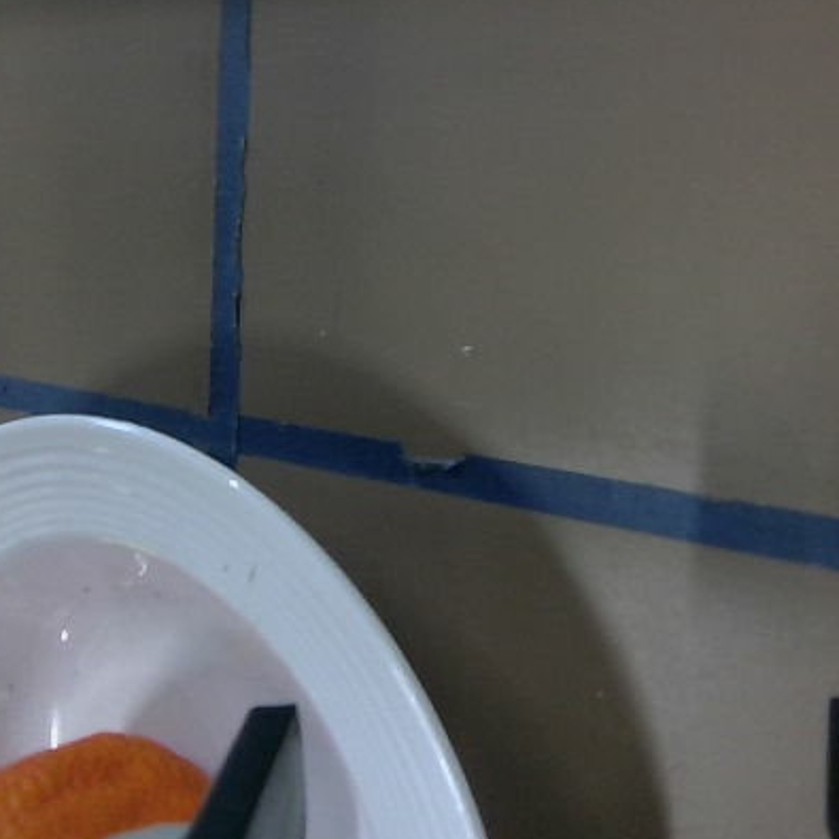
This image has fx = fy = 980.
<question>Where would you grab the orange located at column 22, row 829, its left or right side, to pull it in toward the middle of the image?</question>
<answer>right</answer>
<question>If a hand at the photo's centre reaches for the orange located at column 22, row 829, does it go right or left?</question>
<answer>left</answer>
